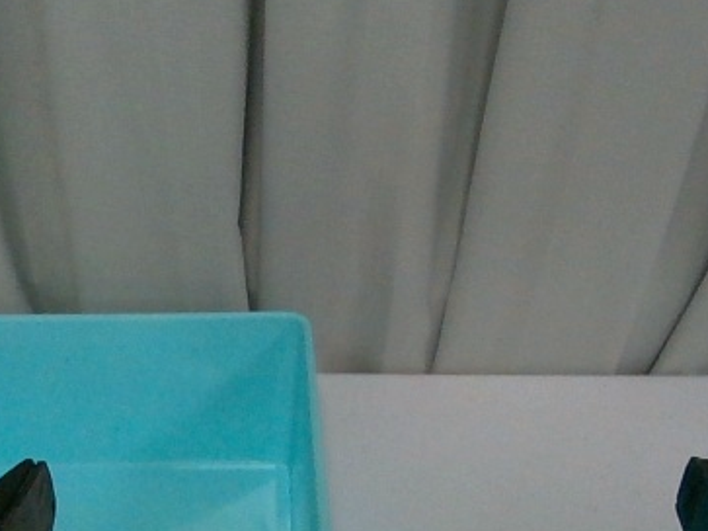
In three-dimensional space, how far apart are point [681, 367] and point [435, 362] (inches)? 6.9 inches.
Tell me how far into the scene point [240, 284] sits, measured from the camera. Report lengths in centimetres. 48.2 centimetres.
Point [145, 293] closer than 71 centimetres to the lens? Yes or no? Yes.
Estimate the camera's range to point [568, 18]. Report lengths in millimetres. 409 millimetres.
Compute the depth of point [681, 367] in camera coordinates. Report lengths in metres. 0.562 metres.
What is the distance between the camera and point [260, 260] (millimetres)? 484 millimetres.
